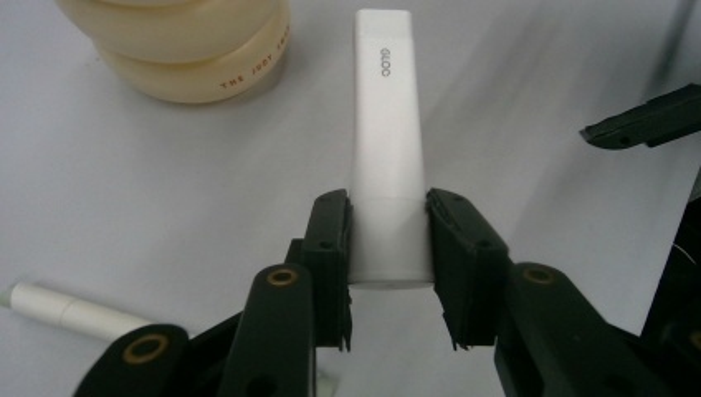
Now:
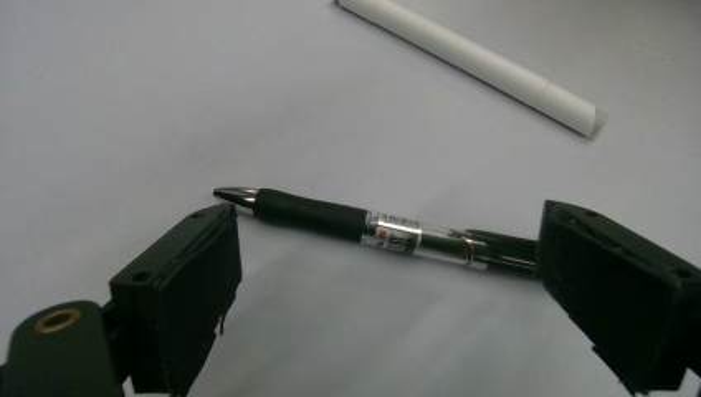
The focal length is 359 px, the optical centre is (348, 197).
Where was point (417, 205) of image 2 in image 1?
out of view
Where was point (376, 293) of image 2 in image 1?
out of view
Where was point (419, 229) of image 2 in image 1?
out of view
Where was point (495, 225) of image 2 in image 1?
out of view
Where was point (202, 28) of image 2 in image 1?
out of view
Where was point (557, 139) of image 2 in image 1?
out of view
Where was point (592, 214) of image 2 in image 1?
on the gripper
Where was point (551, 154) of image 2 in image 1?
out of view
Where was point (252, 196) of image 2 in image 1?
out of view
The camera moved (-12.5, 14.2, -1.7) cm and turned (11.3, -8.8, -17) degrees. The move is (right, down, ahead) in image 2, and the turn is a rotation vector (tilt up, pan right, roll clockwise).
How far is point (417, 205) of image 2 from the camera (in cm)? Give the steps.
In image 1: out of view, so can't triangulate
Estimated depth ≈ 13.6 cm
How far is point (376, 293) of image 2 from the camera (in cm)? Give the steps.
In image 1: out of view, so can't triangulate
Estimated depth ≈ 11.9 cm
